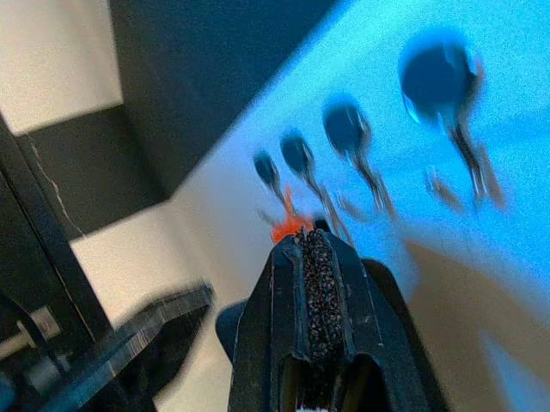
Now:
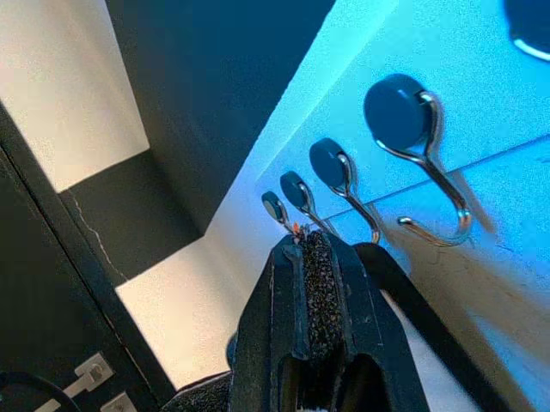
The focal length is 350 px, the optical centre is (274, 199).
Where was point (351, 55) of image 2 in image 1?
[394, 16]
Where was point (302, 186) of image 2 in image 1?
[304, 150]
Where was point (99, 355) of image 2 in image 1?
[46, 309]
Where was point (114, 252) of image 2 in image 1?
[72, 205]
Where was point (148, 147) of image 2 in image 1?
[120, 98]
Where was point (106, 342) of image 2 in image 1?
[55, 299]
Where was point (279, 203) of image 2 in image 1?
[273, 166]
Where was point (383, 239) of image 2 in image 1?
[384, 211]
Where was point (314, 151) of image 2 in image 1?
[329, 115]
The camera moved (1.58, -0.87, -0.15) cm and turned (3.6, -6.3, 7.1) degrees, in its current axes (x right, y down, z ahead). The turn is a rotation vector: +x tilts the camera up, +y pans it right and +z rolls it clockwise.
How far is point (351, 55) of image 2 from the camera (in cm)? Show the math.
In image 1: (394, 16)
Lens distortion: small
With the camera's turn undone = (394, 16) rotated by (-3.6, 6.3, -7.1) degrees = (411, 21)
Shift in x = 411 - 351 = 60 px
Pixels from centre = 411 - 274 = 137 px
Depth = (focal length * move right - pixels from centre * move ahead) / shift = (350 * 1.58 - 137 * (-0.15)) / 60 = (553 - (-20.55)) / 60 = 573.55 / 60 = 9.6 cm
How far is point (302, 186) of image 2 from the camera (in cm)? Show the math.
In image 1: (304, 150)
Lens distortion: small
With the camera's turn undone = (304, 150) rotated by (-3.6, 6.3, -7.1) degrees = (338, 166)
Shift in x = 338 - 302 = 36 px
Pixels from centre = 338 - 274 = 64 px
Depth = (focal length * move right - pixels from centre * move ahead) / shift = (350 * 1.58 - 64 * (-0.15)) / 36 = (553 - (-9.6)) / 36 = 562.6 / 36 = 15.6 cm
